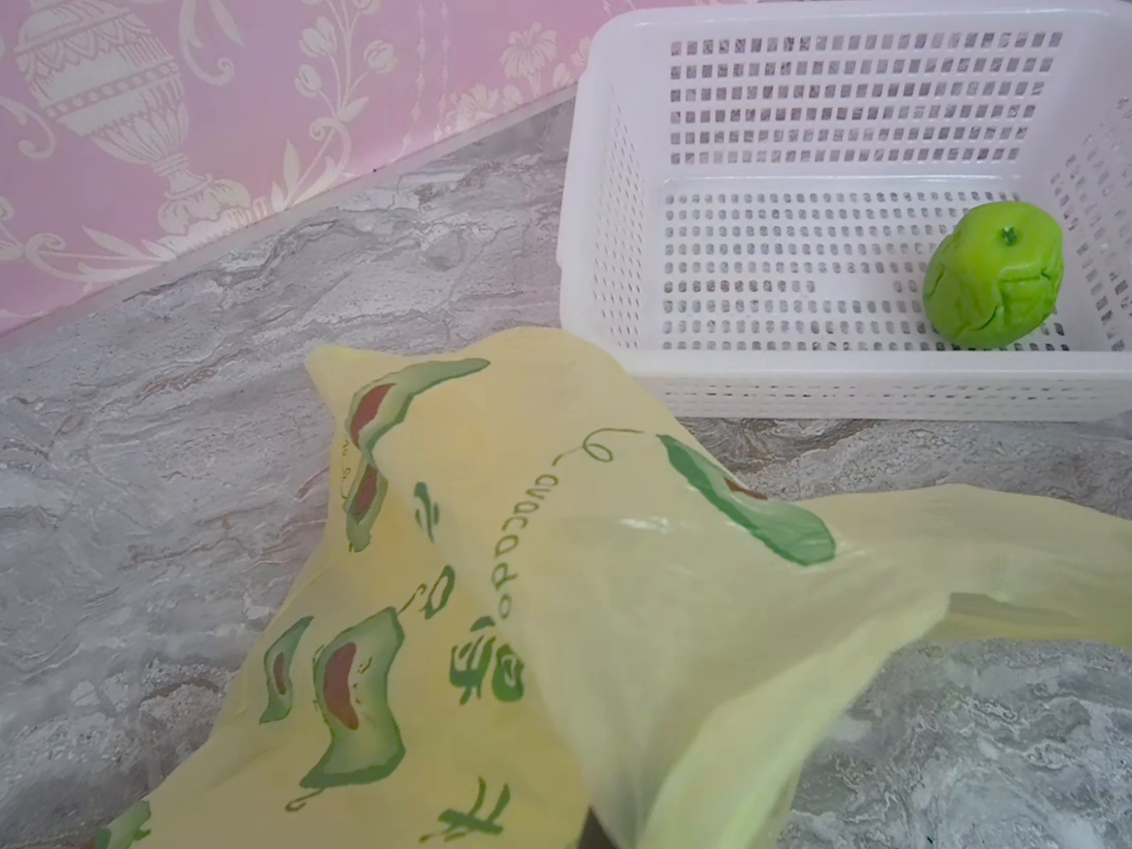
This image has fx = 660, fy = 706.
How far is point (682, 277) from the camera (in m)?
0.449
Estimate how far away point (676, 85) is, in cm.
46.6
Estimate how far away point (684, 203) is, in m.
0.482
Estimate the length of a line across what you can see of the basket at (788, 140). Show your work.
True size ≈ 25.3 cm
Opposite edges: (943, 0), (947, 418)
Apparent size = √((947 − 943)² + (418 − 0)²) = 418 px
